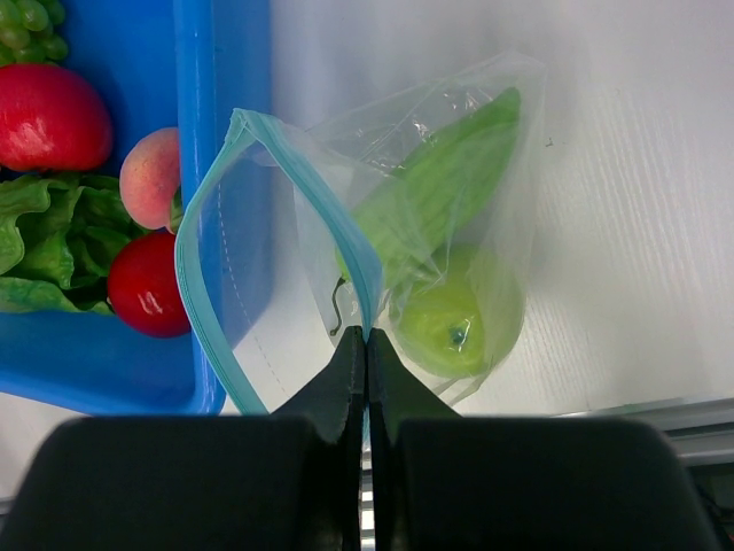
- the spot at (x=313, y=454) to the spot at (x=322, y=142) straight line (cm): 28.6
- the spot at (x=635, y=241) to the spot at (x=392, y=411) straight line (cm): 26.0
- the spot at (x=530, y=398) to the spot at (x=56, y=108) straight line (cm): 38.2
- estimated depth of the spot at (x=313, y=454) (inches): 1.6
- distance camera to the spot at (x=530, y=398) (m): 0.325
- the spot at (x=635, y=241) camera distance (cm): 27.9
